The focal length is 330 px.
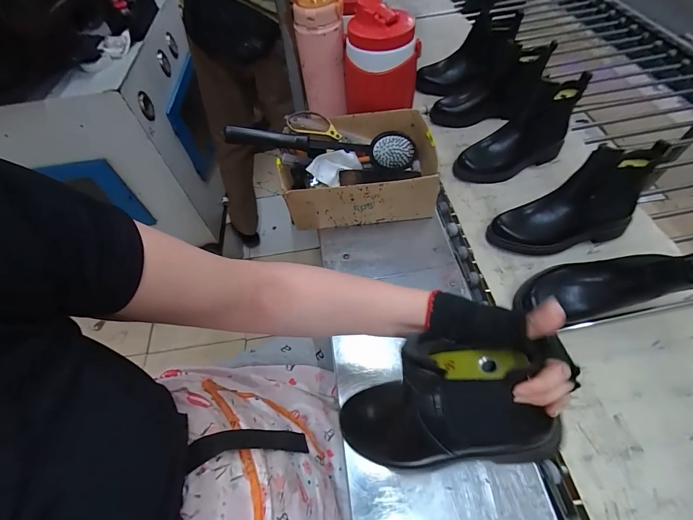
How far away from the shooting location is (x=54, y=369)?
17.5 cm

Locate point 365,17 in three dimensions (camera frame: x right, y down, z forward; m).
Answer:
(0.035, -0.440, 0.597)

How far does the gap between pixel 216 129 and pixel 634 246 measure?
1.25m

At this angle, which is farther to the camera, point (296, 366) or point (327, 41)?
point (327, 41)

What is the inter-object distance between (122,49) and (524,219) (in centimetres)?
123.2

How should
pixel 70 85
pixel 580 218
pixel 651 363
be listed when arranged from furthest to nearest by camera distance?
pixel 70 85 → pixel 580 218 → pixel 651 363

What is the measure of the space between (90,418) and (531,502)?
0.45 m

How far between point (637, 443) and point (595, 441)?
2.16 inches

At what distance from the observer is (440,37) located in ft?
3.42

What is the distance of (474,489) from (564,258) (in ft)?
1.36

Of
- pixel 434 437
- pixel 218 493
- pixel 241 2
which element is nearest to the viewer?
pixel 218 493

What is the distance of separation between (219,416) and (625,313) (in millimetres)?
610

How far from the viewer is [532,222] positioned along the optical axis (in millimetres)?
577

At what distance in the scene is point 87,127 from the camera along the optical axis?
96.5 cm

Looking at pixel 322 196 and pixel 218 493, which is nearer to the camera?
pixel 218 493

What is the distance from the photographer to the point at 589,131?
0.76 m

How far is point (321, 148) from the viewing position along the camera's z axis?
61.8 centimetres

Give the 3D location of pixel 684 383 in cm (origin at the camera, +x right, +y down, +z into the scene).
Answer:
(47.2, 17.2, 45.9)

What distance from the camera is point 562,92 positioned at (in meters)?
0.61

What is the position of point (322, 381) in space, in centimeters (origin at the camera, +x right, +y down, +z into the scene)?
(-3.7, 18.7, 50.5)

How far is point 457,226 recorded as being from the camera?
641 mm

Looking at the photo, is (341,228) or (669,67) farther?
(669,67)

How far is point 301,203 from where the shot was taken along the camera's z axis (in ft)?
1.84
